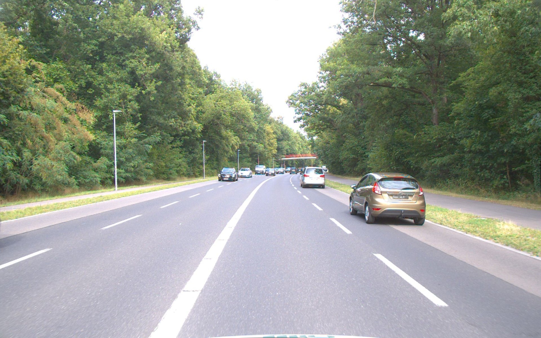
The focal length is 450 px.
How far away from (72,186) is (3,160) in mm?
8872

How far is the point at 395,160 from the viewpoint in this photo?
4378cm

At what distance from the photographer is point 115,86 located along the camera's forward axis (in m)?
36.0

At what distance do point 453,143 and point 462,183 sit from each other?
153 inches

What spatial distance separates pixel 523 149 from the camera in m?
24.3

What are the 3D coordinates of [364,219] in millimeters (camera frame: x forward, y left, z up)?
(14179, -2777, -1575)

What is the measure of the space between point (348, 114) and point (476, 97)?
41291 millimetres

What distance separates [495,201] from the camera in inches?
815

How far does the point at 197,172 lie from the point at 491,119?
52714 mm

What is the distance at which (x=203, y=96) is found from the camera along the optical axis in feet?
255

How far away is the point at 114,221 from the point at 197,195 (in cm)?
1190

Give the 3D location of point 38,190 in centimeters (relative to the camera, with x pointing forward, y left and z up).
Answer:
(2645, 1376, -135)

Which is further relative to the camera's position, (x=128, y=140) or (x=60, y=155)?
(x=128, y=140)

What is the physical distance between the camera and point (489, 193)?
84.8ft

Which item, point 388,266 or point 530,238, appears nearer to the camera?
point 388,266

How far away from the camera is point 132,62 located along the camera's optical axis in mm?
36889

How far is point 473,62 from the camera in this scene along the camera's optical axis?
1316 inches

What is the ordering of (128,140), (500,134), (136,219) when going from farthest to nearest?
(128,140), (500,134), (136,219)

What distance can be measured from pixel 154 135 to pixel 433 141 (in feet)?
86.9

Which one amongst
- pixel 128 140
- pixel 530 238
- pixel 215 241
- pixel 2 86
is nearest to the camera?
pixel 215 241

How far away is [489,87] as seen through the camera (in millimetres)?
26123

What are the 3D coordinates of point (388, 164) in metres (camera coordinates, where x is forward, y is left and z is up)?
(46.08, -11.55, 0.14)
